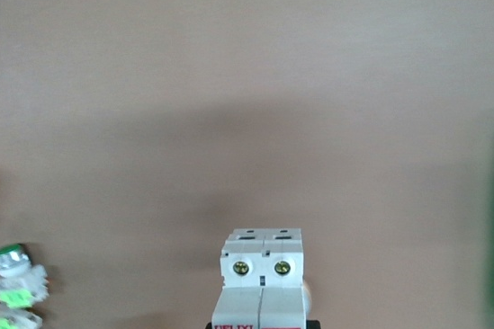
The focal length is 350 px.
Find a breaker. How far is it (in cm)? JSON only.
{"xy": [260, 314], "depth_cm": 13.7}
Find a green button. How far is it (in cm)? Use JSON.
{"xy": [18, 298], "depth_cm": 36.6}
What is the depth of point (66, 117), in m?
0.326
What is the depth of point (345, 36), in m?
0.294
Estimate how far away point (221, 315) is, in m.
0.136
